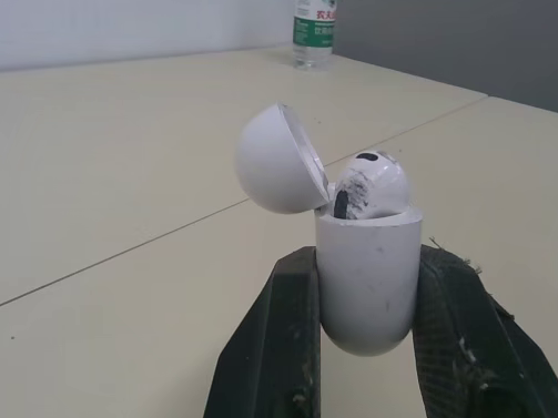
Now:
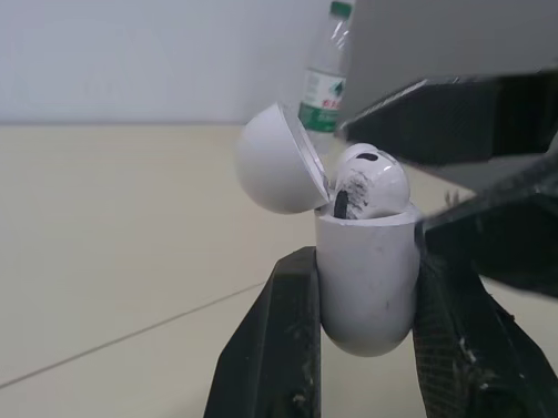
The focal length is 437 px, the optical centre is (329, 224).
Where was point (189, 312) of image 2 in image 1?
[199, 217]
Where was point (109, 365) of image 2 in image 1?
[127, 267]
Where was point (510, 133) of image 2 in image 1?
moved
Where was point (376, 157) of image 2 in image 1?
on the gripper
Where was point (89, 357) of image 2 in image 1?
[107, 262]
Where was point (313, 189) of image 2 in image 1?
moved
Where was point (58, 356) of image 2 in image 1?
[77, 263]
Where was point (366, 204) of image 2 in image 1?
moved
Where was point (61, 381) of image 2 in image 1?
[83, 283]
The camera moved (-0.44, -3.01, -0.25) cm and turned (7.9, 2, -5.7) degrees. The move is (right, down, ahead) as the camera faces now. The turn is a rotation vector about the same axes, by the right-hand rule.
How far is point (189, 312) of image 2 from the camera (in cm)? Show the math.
Match in image 1: (199, 217)
Lens distortion: small
With the camera's turn undone = (199, 217) rotated by (-7.9, -2, 5.7) degrees = (180, 264)
Parallax in y = 264 − 312 = -48 px
Pixels from centre = 264 − 224 = 40 px
Depth = (focal length × move down − pixels from centre × move ahead) / parallax = (437 × (-3.01) − 40 × (-0.25)) / (-48) = (-1315.37 − (-10)) / (-48) = -1305.37 / (-48) = 27.2 cm
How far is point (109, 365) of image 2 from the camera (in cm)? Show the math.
Match in image 1: (127, 267)
Lens distortion: small
With the camera's turn undone = (127, 267) rotated by (-7.9, -2, 5.7) degrees = (97, 308)
Parallax in y = 308 − 365 = -57 px
Pixels from centre = 308 − 224 = 84 px
Depth = (focal length × move down − pixels from centre × move ahead) / parallax = (437 × (-3.01) − 84 × (-0.25)) / (-57) = (-1315.37 − (-21)) / (-57) = -1294.37 / (-57) = 22.7 cm
